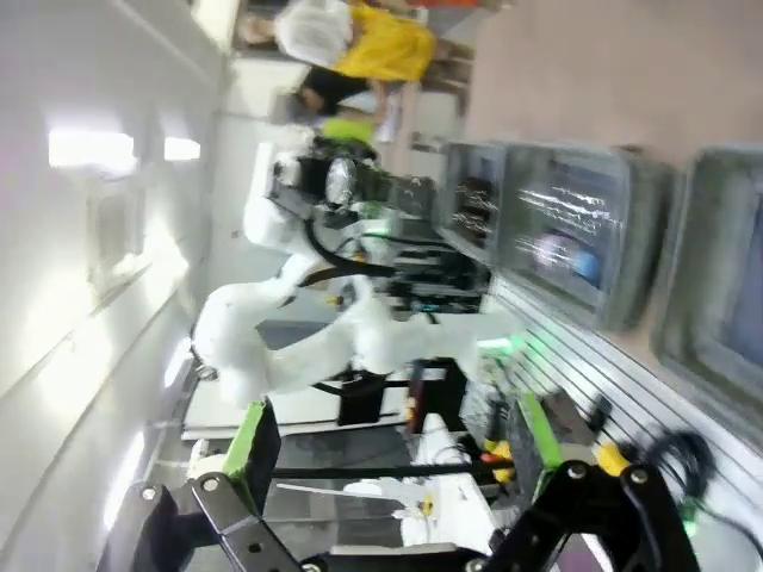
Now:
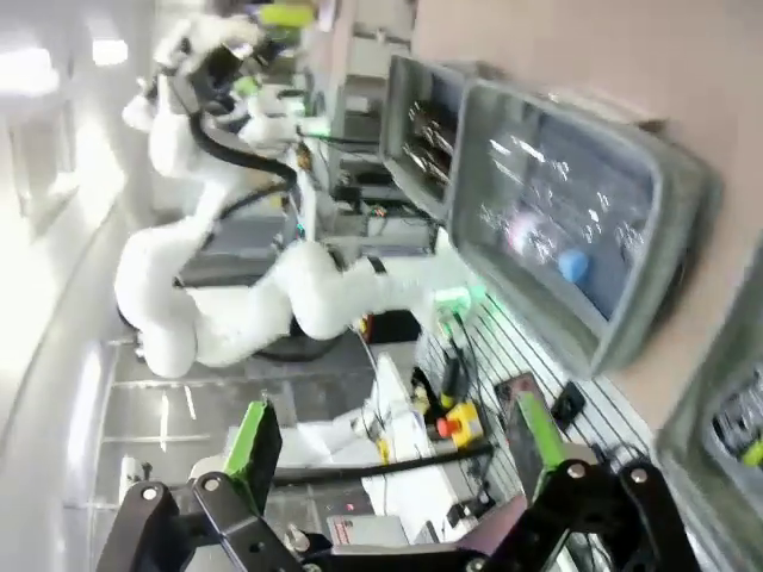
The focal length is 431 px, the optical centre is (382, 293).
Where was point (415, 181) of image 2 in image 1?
[466, 240]
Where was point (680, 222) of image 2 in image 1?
[645, 195]
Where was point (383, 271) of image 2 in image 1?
[436, 323]
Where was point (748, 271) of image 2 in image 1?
[684, 198]
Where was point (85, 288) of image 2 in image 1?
[140, 364]
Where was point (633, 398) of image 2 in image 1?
[644, 355]
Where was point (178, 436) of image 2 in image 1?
hidden
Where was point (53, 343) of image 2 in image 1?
[104, 406]
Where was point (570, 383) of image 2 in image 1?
[599, 395]
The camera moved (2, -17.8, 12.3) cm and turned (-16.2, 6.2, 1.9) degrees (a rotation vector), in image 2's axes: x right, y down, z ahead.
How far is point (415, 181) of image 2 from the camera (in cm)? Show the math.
Same point in image 1: (466, 240)
Lens distortion: small
Corrected for the turn = (466, 240) rotated by (16.2, -6.2, -1.9) degrees = (419, 108)
Disparity in y = 108 − 181 = -73 px
Pixels from centre = 108 − 293 = -185 px
Depth = (focal length × move down − pixels from centre × move ahead) ÷ disparity = (431 × (-17.8) − (-185) × 12.3) ÷ (-73) = (-7671.8 − (-2275.5)) ÷ (-73) = -5396.3 ÷ (-73) = 73.9 cm
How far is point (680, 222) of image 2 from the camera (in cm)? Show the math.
Same point in image 1: (645, 195)
Lens distortion: too large to triangulate
Depth by eye ≈ 26.8 cm
